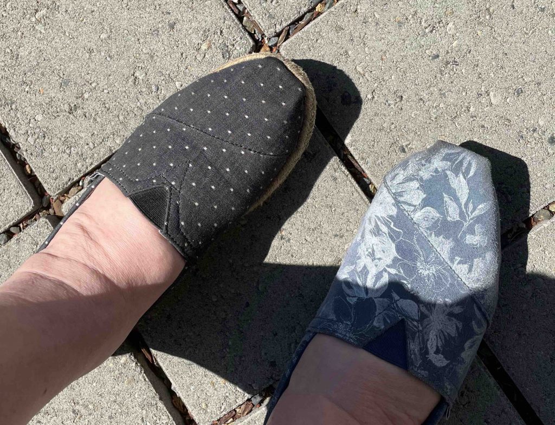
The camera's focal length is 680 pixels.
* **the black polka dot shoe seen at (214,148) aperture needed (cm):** 9
